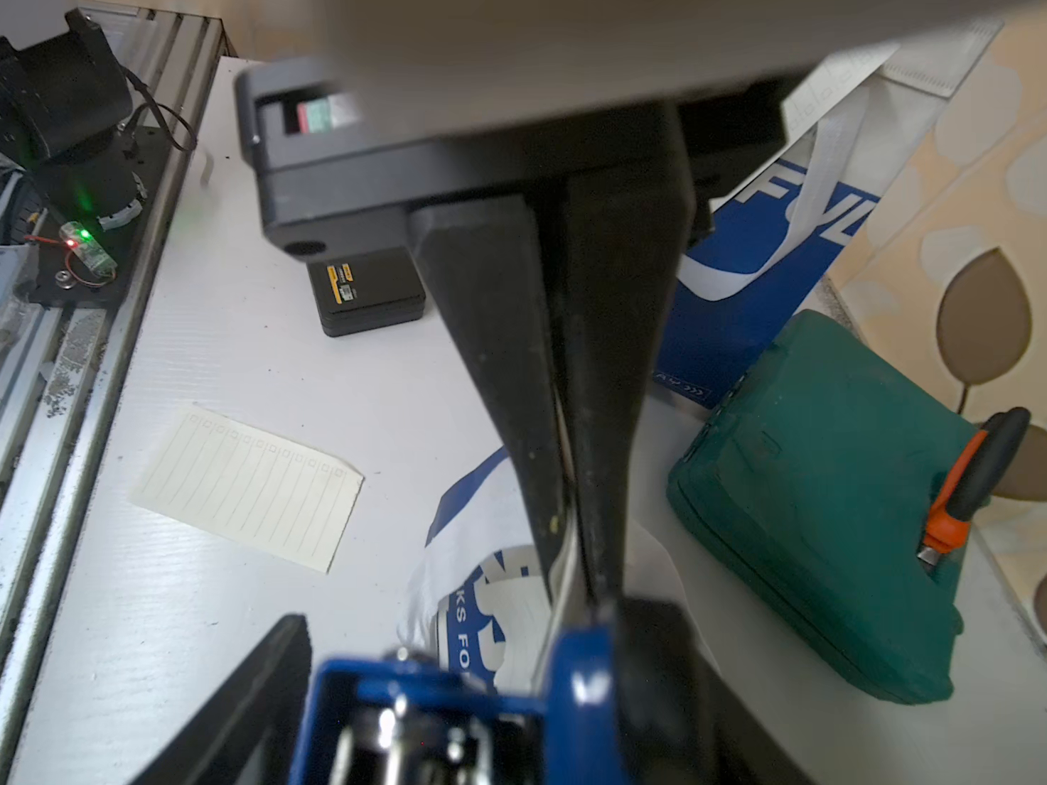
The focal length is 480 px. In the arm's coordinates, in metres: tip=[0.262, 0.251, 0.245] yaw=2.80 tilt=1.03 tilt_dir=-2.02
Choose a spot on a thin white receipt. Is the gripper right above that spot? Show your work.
Thin white receipt: at (232, 479)
Where the gripper would land: (390, 669)
Offset right in the image ≈ -0.120 m
Offset up in the image ≈ 0.106 m
Image right, in the arm's axes = (cos(yaw), sin(yaw)) = (cos(2.80), sin(2.80)) = (-0.942, 0.335)
Image up, in the arm's axes = (-sin(yaw), cos(yaw)) = (-0.335, -0.942)
Move = offset right * image right + offset up * image up = -0.120 * (-0.942, 0.335) + 0.106 * (-0.335, -0.942) = (0.078, -0.140) m
New position = tip + move = (0.262, 0.251) + (0.078, -0.140) = (0.340, 0.111) m
Length of the move = sqrt(0.078^2 + (-0.140)^2) = 0.160 m
Lined up (within 0.02 m)? 0.160 >= 0.02, so no
